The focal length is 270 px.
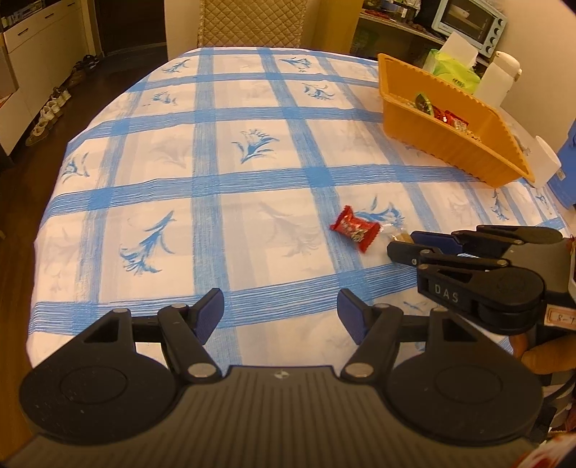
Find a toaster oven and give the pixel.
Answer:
(472, 18)

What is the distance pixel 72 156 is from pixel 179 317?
307mm

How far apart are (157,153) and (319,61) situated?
376 millimetres

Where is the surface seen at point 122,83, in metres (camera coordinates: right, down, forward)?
(-1.303, -1.188, 1.692)

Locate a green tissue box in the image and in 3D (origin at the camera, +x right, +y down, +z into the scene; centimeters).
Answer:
(455, 68), at (41.2, -37.5, 44.9)

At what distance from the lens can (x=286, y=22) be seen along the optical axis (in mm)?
864

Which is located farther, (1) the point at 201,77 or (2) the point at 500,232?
(1) the point at 201,77

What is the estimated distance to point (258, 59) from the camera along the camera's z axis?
1.393 ft

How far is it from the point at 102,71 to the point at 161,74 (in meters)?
2.414

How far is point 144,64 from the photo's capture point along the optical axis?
74.29 inches

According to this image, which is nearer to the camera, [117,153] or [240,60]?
[117,153]

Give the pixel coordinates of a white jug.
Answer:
(502,75)

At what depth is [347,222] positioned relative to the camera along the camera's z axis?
22.5cm

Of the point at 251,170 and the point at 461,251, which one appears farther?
the point at 251,170

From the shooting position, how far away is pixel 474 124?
39.7cm

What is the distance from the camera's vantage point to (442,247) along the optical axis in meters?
0.198

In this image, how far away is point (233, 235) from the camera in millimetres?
224

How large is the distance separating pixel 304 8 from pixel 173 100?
90.9 cm

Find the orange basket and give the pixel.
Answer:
[449, 143]

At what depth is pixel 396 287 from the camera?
0.707 feet

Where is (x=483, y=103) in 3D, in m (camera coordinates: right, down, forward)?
(0.393, -0.241, 0.368)

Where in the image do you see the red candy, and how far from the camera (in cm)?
[355,230], 22.2 cm
